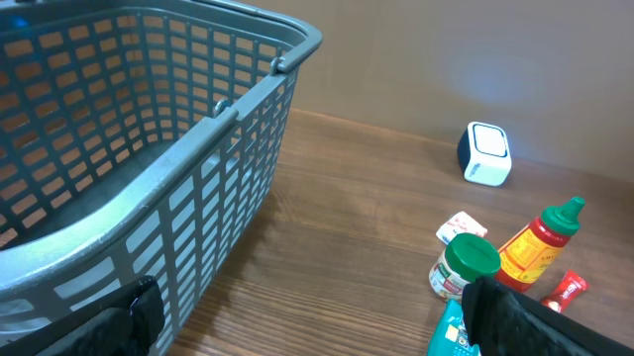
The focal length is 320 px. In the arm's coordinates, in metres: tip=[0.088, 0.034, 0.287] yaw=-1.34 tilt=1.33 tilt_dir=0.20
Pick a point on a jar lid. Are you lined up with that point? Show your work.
Jar lid: pixel (472, 256)
Spot straight below the gripper: below the image
Offset right in the image ≈ 0.240 m
Offset up in the image ≈ 0.205 m
Image right, in the arm's axes = (cos(yaw), sin(yaw)) = (cos(-1.34), sin(-1.34)) = (0.229, -0.973)
Image up, in the arm's axes = (-sin(yaw), cos(yaw)) = (0.973, 0.229)
Move = offset right × image right + offset up × image up = 0.240 × (0.229, -0.973) + 0.205 × (0.973, 0.229) = (0.254, -0.187) m
Goal = tip + move = (0.088, 0.034) + (0.254, -0.187) = (0.342, -0.153) m
Length of the move = √(0.254² + (-0.187)²) = 0.315 m
Lined up (within 0.02 m)? 0.315 ≥ 0.02, so no
